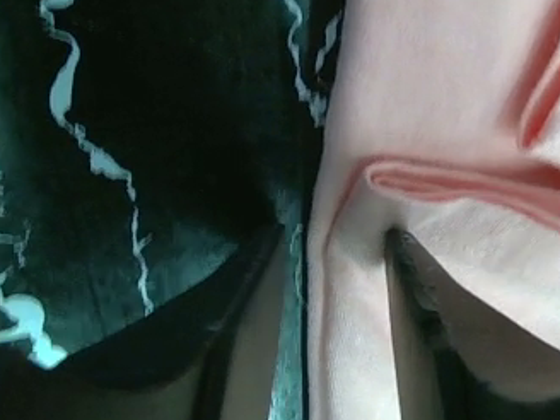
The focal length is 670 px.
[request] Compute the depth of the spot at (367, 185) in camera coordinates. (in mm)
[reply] About 142 mm from the camera.
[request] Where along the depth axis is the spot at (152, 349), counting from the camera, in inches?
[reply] About 3.4 in.
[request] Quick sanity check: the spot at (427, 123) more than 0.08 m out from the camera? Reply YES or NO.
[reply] YES
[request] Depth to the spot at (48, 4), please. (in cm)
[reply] Approximately 11.2 cm.
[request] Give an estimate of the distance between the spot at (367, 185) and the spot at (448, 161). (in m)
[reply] It comes to 0.020 m.
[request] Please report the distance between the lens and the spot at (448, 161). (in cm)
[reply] Roughly 14.7 cm from the viewpoint.
